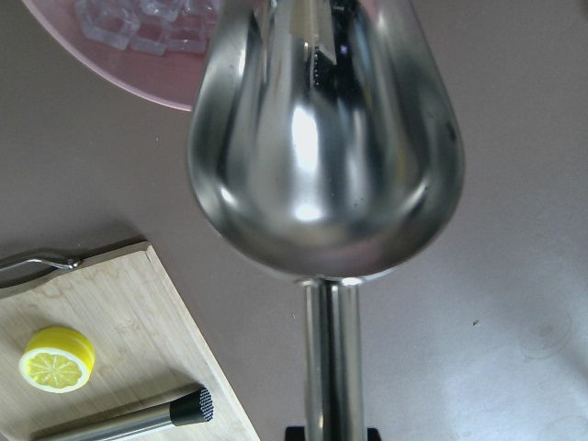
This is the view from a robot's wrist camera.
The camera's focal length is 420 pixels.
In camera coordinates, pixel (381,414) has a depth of 50.8 cm.
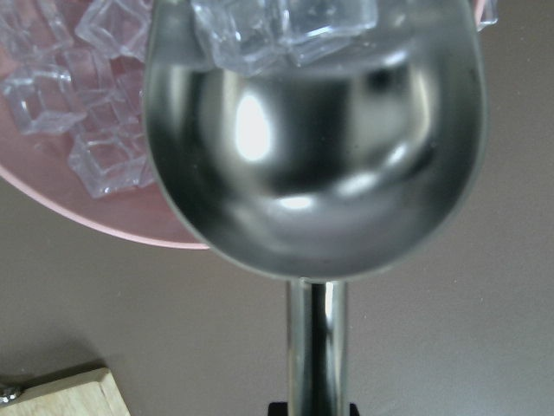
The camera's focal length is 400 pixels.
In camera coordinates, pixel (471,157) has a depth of 16.3 cm.
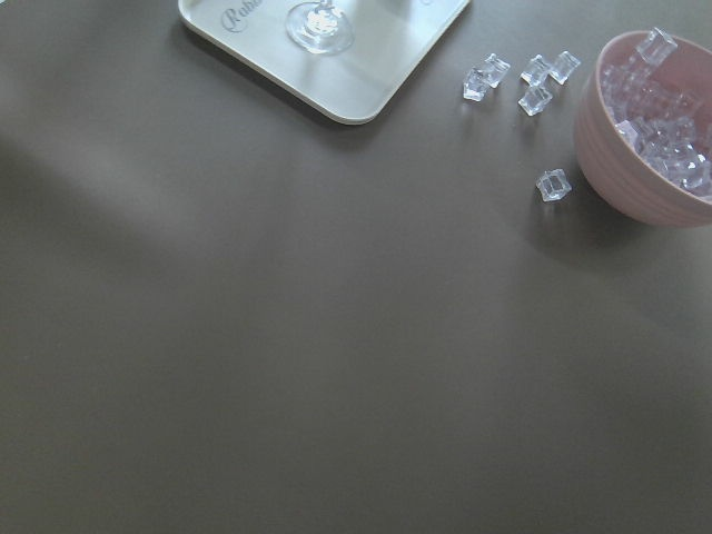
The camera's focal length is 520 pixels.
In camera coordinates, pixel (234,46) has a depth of 43.4 cm.
